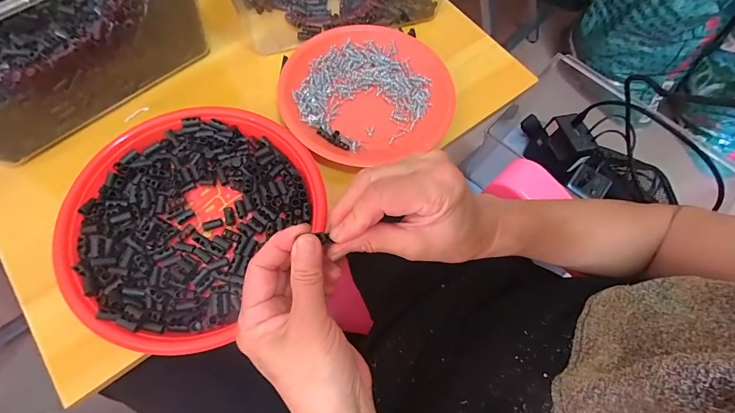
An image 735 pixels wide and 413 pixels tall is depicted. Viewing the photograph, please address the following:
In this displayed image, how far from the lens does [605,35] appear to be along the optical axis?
88.1cm

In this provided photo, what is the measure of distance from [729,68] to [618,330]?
0.938 metres

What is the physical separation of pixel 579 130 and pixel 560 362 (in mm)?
427

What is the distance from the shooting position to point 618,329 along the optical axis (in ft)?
0.786

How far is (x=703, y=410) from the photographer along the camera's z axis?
179mm

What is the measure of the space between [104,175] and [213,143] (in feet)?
0.347

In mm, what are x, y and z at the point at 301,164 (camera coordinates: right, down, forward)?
(-68, -43, 370)

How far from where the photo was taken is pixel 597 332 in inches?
9.71

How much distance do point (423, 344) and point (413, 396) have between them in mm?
47

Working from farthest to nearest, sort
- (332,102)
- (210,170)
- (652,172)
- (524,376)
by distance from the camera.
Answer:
(652,172) > (332,102) > (210,170) > (524,376)

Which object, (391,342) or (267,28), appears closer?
(391,342)

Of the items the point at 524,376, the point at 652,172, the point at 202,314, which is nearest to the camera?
the point at 524,376

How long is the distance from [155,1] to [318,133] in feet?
0.650

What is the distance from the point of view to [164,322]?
31.3cm

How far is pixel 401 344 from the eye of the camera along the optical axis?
338mm

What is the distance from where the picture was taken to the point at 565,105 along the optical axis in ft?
2.152

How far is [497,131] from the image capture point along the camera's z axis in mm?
667

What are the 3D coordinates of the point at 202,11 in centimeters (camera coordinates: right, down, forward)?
(-21.9, -25.9, 47.7)

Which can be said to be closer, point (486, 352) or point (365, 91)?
point (486, 352)

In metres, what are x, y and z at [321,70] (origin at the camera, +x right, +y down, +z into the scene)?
(-0.055, -0.163, 0.431)

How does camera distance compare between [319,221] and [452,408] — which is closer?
[452,408]

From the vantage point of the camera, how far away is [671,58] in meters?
0.845

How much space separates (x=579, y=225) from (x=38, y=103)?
1.654 ft
